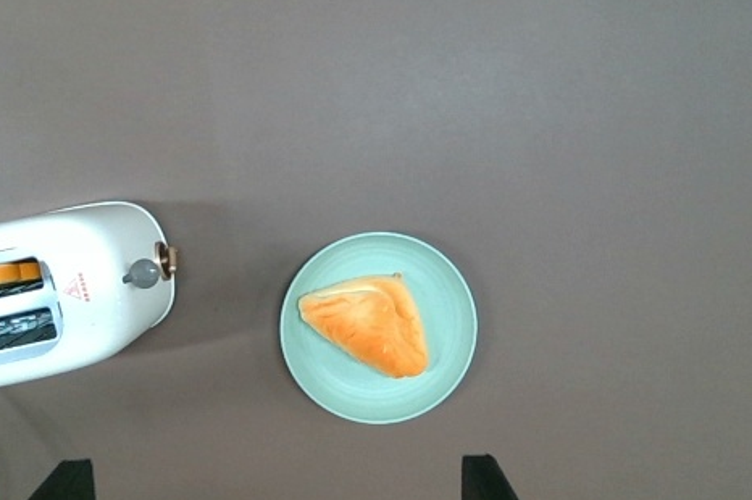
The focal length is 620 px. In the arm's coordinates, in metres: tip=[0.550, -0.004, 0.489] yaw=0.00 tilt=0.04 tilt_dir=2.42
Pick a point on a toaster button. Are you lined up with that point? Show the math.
Toaster button: pixel (141, 275)
Where the gripper would land: (329, 240)
Offset right in the image ≈ -0.149 m
Offset up in the image ≈ -0.010 m
Image right, in the arm's axes = (cos(yaw), sin(yaw)) = (cos(0.00), sin(0.00)) = (1.000, 0.000)
Image up, in the arm's axes = (-sin(yaw), cos(yaw)) = (0.000, 1.000)
Move = offset right × image right + offset up × image up = -0.149 × (1.000, 0.000) + (-0.010) × (0.000, 1.000) = (-0.149, -0.010) m
Goal = tip + move = (0.550, -0.004) + (-0.149, -0.010) = (0.401, -0.014) m
Distance to move = √((-0.149)² + (-0.010)²) = 0.149 m
Lined up (within 0.02 m)? 0.149 ≥ 0.02, so no
